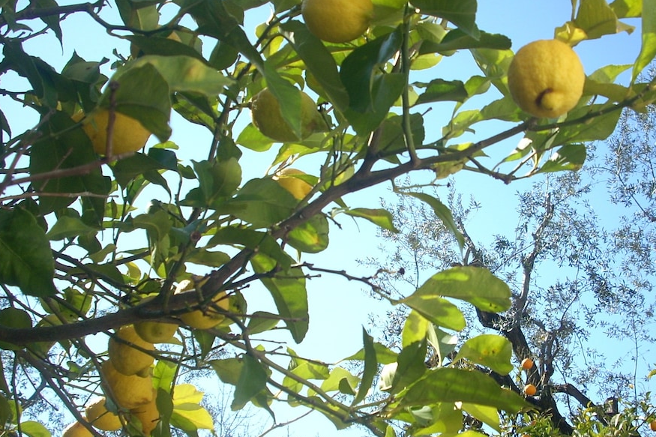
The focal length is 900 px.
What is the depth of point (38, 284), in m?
0.845
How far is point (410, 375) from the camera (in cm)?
91.9
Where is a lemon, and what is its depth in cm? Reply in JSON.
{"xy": [546, 78], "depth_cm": 72.3}
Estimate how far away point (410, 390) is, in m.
0.928
